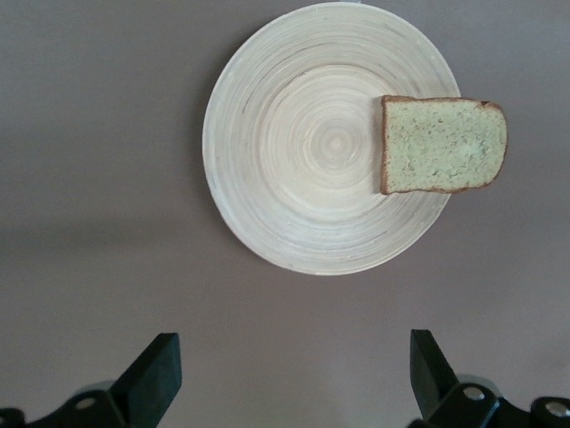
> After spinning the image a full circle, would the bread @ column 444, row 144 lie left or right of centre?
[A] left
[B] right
B
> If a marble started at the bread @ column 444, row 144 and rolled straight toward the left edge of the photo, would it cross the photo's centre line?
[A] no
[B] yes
B
